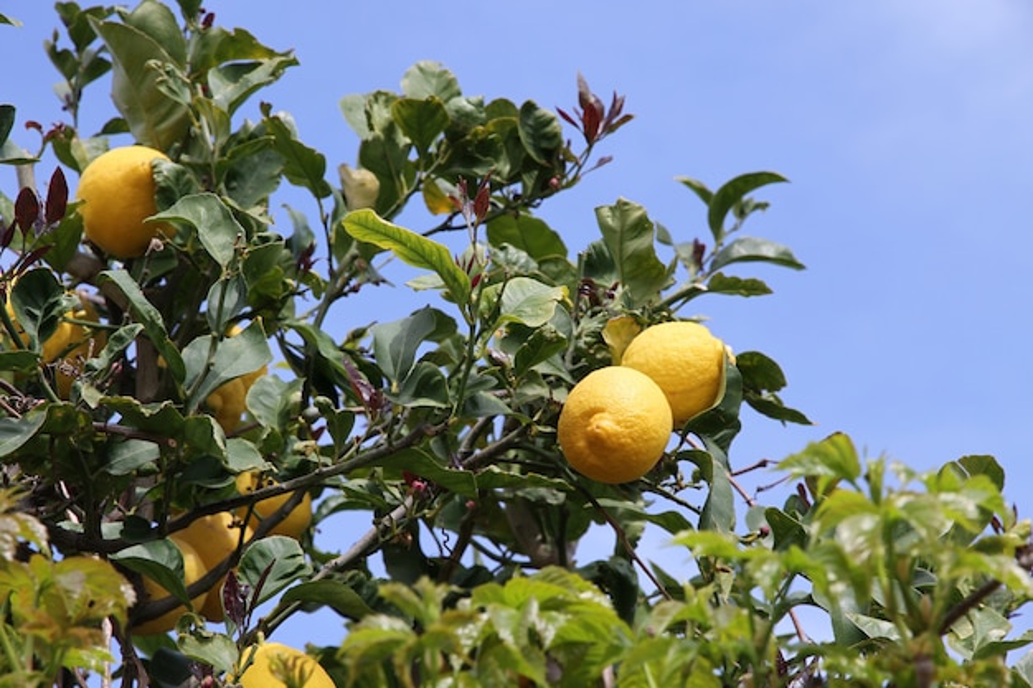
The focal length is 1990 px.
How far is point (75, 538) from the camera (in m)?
1.20
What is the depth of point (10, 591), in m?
0.86
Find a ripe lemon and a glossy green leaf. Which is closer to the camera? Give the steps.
Ripe lemon: at (614, 424), depth ≈ 112.4 cm
Glossy green leaf: at (142, 86), depth ≈ 136.8 cm
Compare the depths: 112.4 < 136.8
Closer to the camera: ripe lemon
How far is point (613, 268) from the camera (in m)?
1.28
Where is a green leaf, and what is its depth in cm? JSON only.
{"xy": [410, 249], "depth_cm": 112.2}
